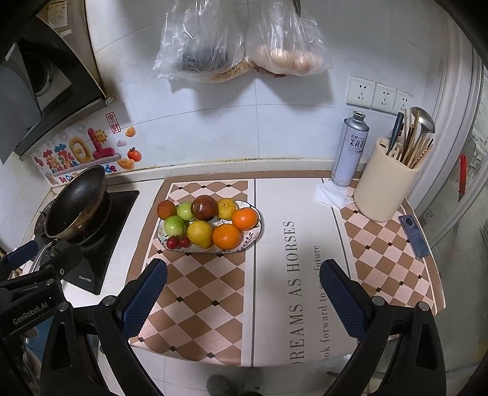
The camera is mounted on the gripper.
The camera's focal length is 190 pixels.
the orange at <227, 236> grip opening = 6.2 centimeters
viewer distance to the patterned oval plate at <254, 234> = 45.0 centimeters
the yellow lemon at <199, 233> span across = 6.0 centimeters
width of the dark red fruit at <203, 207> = 6.6 centimeters
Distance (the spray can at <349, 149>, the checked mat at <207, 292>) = 52.2 centimeters
